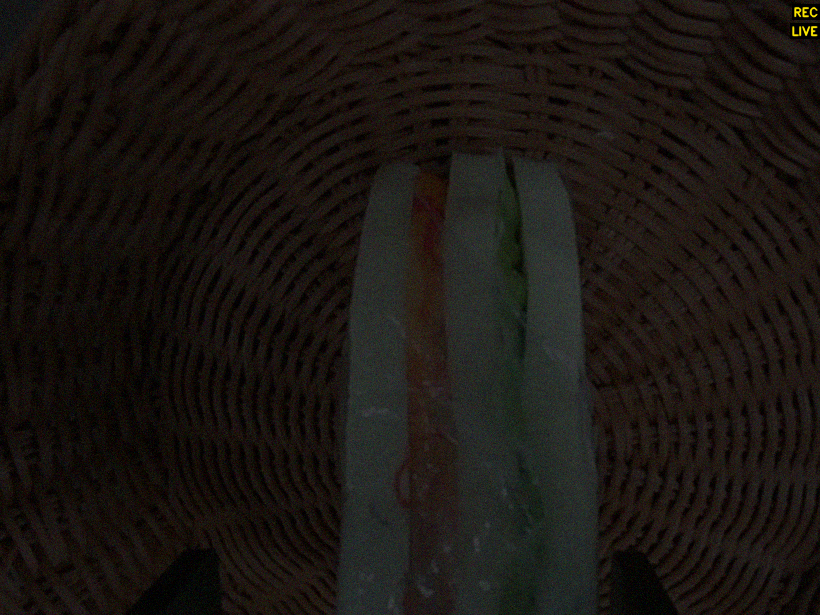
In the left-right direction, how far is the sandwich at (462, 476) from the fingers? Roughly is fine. 1cm to the right
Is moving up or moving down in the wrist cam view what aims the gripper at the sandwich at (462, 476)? up
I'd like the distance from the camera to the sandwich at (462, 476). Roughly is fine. 13cm
